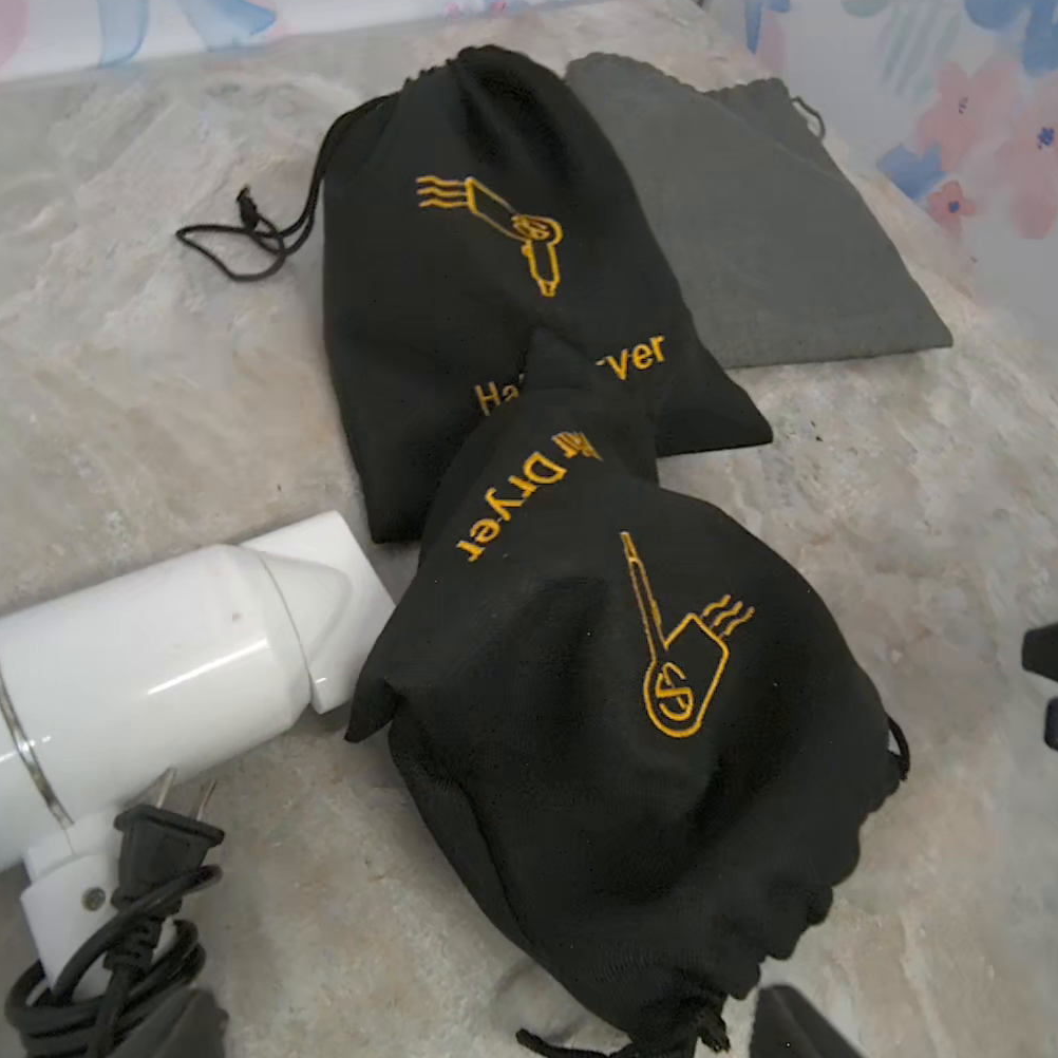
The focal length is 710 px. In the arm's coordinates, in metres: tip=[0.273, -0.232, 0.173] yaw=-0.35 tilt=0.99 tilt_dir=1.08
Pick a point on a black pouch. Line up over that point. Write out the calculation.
Black pouch: pixel (492, 239)
Where the gripper would land: (388, 1029)
Gap right in the picture ≈ 0.020 m
Gap up in the picture ≈ 0.275 m
Picture right, in the arm's axes = (cos(yaw), sin(yaw)) = (cos(-0.35), sin(-0.35)) = (0.939, -0.343)
Picture up, in the arm's axes = (-sin(yaw), cos(yaw)) = (0.343, 0.939)
Move = gap right × picture right + gap up × picture up = 0.020 × (0.939, -0.343) + 0.275 × (0.343, 0.939) = (0.113, 0.251) m
Target = tip + move = (0.273, -0.232) + (0.113, 0.251) = (0.386, 0.019) m
Length of the move = √(0.113² + 0.251²) = 0.275 m
Lined up already (within 0.02 m)? 0.275 ≥ 0.02, so no
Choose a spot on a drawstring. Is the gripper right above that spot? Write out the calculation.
Drawstring: pixel (281, 243)
Where the gripper would land: (388, 1029)
Gap right in the picture ≈ -0.077 m
Gap up in the picture ≈ 0.334 m
Picture right, in the arm's axes = (cos(yaw), sin(yaw)) = (cos(-0.35), sin(-0.35)) = (0.939, -0.343)
Picture up, in the arm's axes = (-sin(yaw), cos(yaw)) = (0.343, 0.939)
Move = gap right × picture right + gap up × picture up = -0.077 × (0.939, -0.343) + 0.334 × (0.343, 0.939) = (0.042, 0.340) m
Target = tip + move = (0.273, -0.232) + (0.042, 0.340) = (0.315, 0.108) m
Length of the move = √(0.042² + 0.340²) = 0.343 m
Lined up (within 0.02 m)? 0.343 ≥ 0.02, so no
